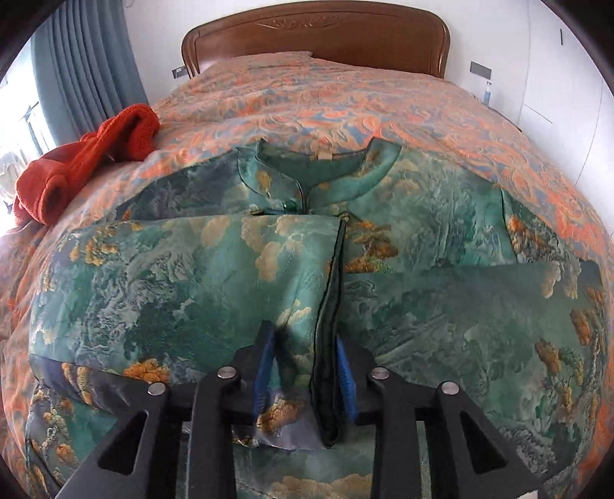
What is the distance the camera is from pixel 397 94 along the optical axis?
529mm

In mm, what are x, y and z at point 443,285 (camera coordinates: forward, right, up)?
(130, 88, -12)

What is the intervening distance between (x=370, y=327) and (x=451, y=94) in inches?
39.76

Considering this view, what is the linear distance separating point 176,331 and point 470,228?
231mm

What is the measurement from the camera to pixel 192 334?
128mm

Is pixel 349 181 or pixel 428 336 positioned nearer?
pixel 428 336

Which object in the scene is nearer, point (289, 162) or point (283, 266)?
point (283, 266)

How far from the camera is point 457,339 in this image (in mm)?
105

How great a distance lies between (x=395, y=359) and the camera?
0.361 feet

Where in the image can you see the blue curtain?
(84,69)

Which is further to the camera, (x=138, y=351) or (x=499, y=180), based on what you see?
(x=499, y=180)

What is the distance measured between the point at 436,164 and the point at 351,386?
22.9 centimetres

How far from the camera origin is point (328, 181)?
0.699ft

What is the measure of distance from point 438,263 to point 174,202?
0.239 metres

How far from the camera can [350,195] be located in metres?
0.198

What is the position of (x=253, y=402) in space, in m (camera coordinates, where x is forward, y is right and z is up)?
(0.064, -0.016, -0.043)

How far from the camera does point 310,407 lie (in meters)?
0.097

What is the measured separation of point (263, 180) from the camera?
205 millimetres
